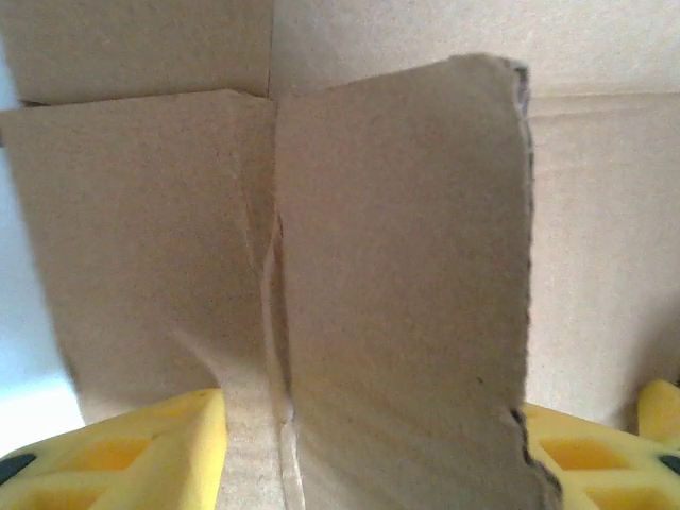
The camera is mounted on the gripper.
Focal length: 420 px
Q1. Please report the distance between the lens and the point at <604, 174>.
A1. About 17.3 cm

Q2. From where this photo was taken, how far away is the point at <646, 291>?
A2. About 20.8 cm

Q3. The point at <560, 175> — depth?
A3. About 16.1 cm

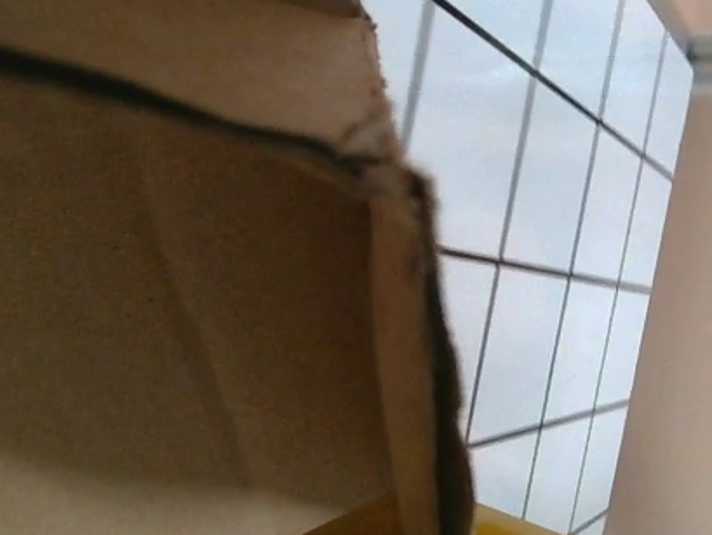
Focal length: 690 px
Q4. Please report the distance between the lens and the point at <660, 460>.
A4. About 62.6 cm

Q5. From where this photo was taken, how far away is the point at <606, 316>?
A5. About 50.3 cm

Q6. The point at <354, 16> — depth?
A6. About 24.3 cm

